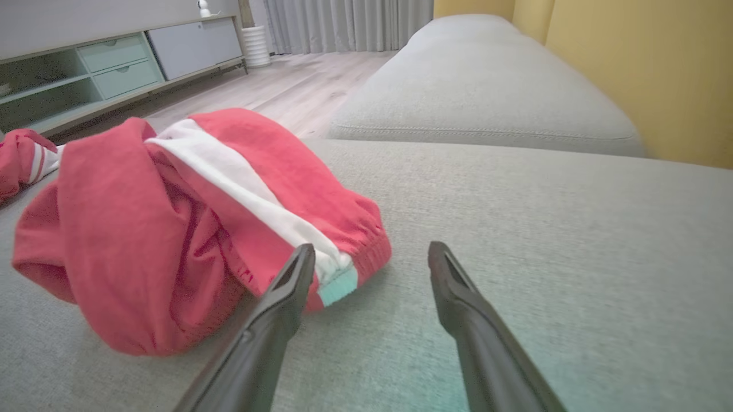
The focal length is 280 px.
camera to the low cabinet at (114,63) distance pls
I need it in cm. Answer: 162.7 cm
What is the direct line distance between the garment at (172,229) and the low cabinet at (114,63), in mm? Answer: 2311 mm
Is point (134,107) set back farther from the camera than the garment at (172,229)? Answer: yes
